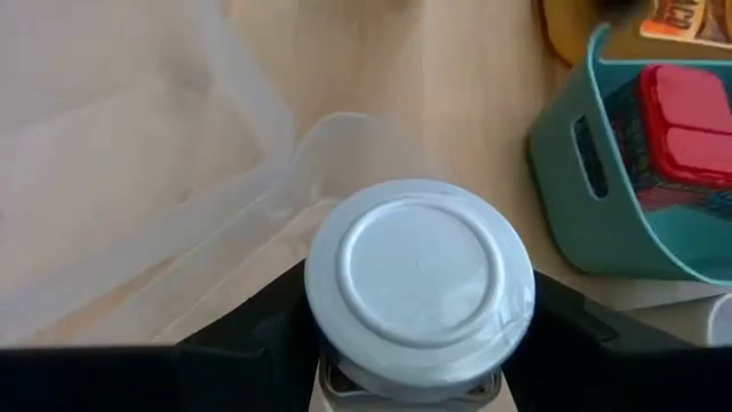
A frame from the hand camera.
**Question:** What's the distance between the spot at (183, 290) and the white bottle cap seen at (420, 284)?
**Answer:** Around 0.165 meters, point to point.

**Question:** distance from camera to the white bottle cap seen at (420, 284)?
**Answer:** 0.070 meters or so.

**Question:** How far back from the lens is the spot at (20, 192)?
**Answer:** 0.194 meters or so.

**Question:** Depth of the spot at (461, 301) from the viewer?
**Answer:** It's 0.068 meters away.

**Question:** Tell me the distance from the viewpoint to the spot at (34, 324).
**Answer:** Somewhere near 0.178 meters.

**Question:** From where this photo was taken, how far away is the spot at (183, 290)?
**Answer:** Close to 0.194 meters.

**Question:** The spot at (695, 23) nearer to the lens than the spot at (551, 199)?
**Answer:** no

